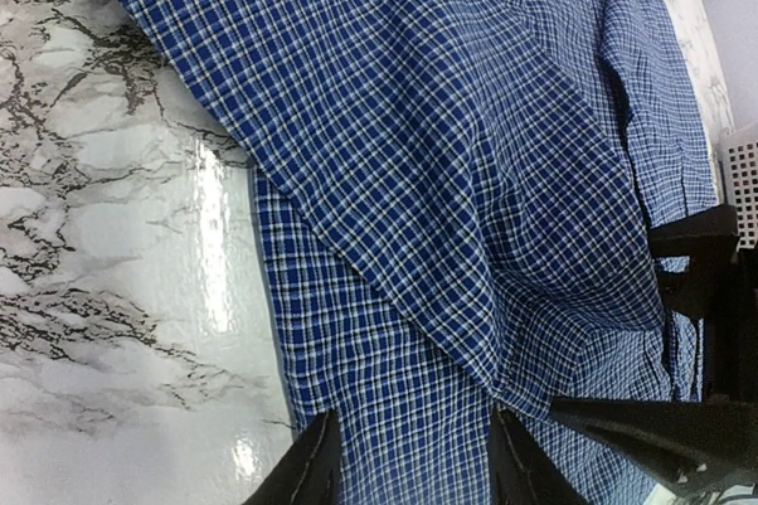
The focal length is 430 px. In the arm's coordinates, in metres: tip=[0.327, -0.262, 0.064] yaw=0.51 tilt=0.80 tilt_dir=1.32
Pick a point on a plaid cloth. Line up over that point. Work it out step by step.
Plaid cloth: at (448, 79)
Where the gripper would land: (331, 384)
Gap right in the picture ≈ 0.034 m
Gap up in the picture ≈ 0.104 m
Picture right, in the arm's axes = (cos(yaw), sin(yaw)) = (cos(0.51), sin(0.51)) = (0.873, 0.488)
Picture up, in the arm's axes = (-sin(yaw), cos(yaw)) = (-0.488, 0.873)
Move = gap right × picture right + gap up × picture up = 0.034 × (0.873, 0.488) + 0.104 × (-0.488, 0.873) = (-0.021, 0.107) m
Goal = tip + move = (0.327, -0.262) + (-0.021, 0.107) = (0.306, -0.155) m
Length of the move = √((-0.021)² + 0.107²) = 0.109 m
Lined up before the move (within 0.02 m)? 0.109 ≥ 0.02, so no
